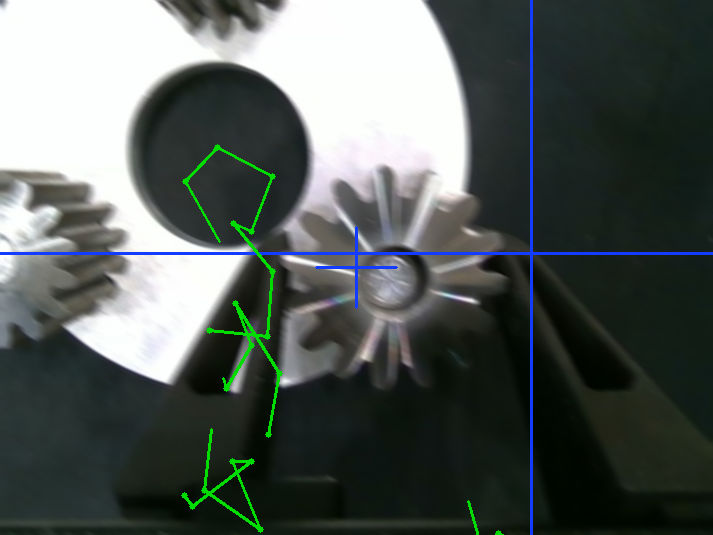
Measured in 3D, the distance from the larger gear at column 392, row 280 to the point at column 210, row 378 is four centimetres.
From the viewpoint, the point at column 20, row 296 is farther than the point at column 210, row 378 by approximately three centimetres.
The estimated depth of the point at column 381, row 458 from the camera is sixteen centimetres.
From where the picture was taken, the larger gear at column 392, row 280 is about ten centimetres away.
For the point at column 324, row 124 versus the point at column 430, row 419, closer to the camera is the point at column 324, row 124.
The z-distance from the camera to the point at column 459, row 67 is thirteen centimetres.
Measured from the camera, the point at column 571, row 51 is fourteen centimetres away.
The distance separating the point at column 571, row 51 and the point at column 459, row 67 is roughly three centimetres.
